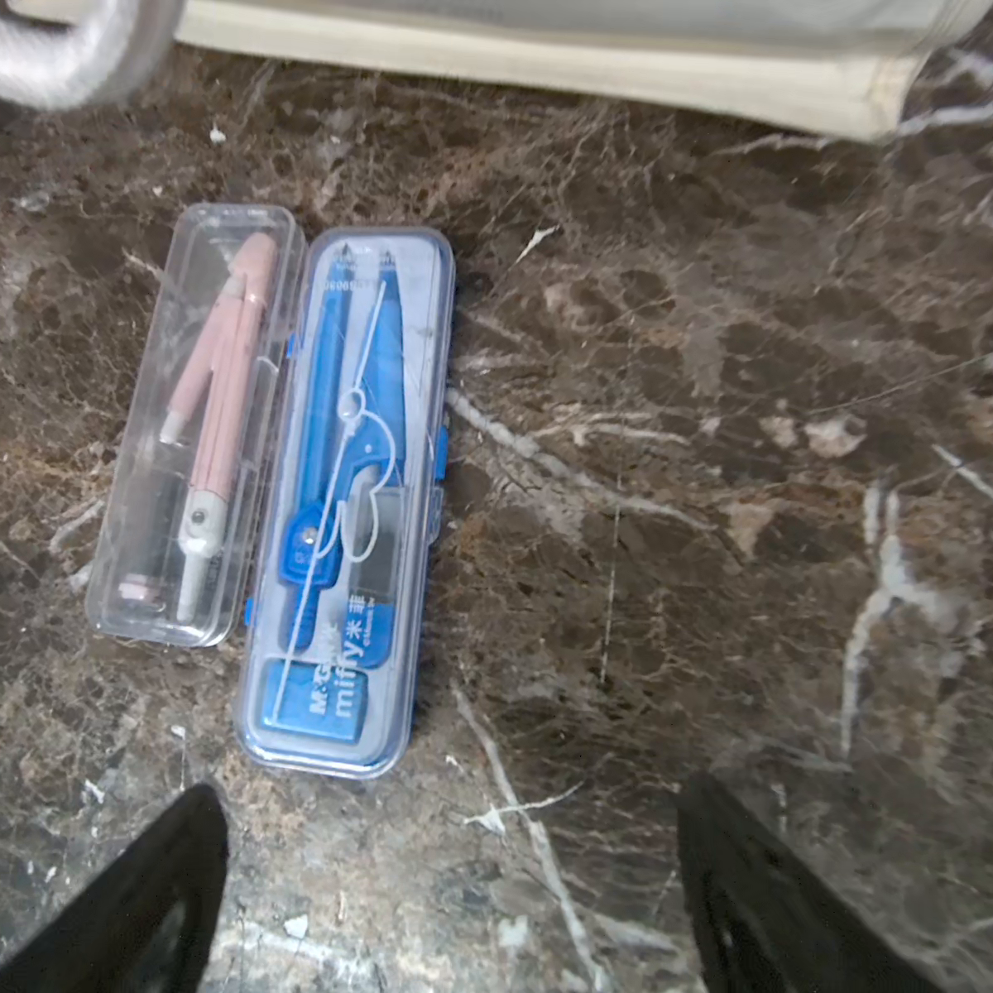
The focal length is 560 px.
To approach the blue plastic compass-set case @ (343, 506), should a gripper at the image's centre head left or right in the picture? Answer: left
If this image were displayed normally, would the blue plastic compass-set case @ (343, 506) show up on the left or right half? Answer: left
